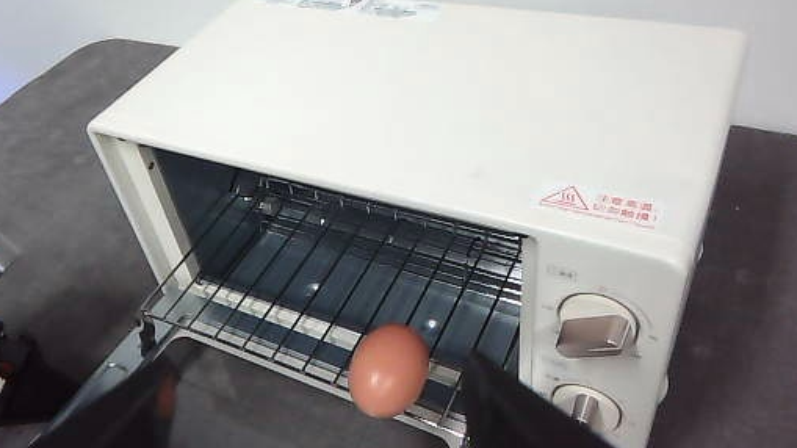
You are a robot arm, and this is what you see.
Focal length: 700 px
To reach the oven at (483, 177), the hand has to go right.
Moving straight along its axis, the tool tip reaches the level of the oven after 239 millimeters.
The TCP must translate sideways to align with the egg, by 42 millimeters right.
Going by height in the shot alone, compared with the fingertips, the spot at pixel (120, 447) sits lower.
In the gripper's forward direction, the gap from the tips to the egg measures 247 millimeters.
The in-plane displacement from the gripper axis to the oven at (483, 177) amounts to 85 millimeters right and 45 millimeters down.
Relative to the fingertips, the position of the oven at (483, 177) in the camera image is higher.
